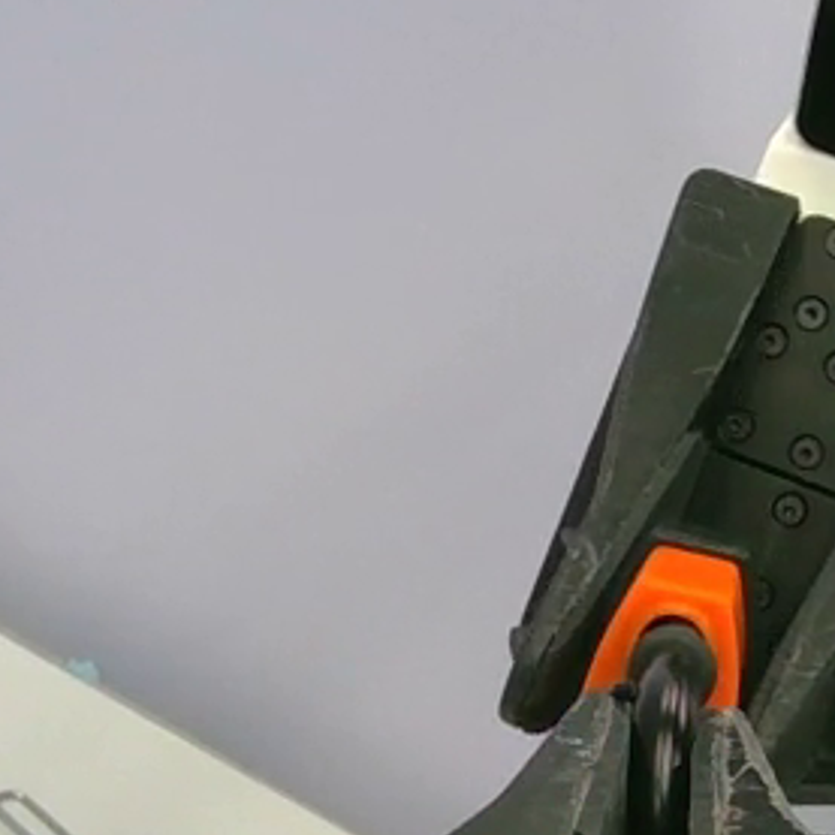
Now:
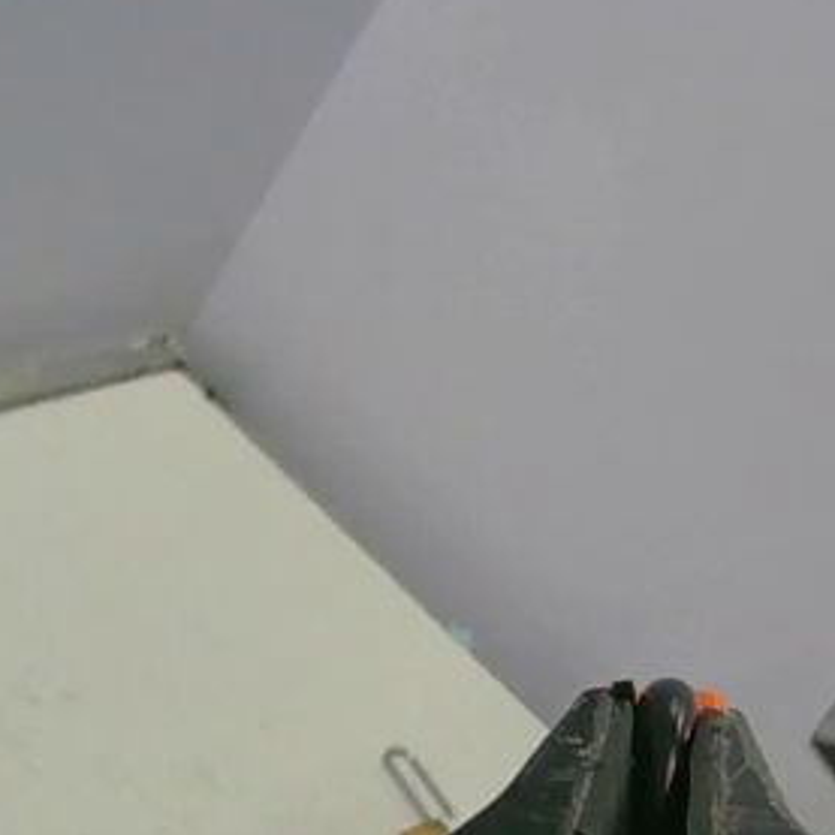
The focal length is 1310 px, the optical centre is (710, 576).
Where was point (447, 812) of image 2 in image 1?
out of view
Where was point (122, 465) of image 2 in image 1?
out of view
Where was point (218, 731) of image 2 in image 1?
out of view
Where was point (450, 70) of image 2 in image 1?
out of view
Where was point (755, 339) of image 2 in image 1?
[275, 326]
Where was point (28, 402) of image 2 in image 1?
out of view
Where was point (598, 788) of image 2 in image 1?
on the gripper
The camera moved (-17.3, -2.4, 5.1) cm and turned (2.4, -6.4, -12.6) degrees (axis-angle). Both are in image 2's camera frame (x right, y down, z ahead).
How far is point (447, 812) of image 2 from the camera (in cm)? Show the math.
Match in image 1: out of view, so can't triangulate
Depth by eye ≈ 76.5 cm
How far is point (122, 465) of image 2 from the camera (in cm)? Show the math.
Match in image 1: out of view, so can't triangulate
Depth by eye ≈ 78.7 cm
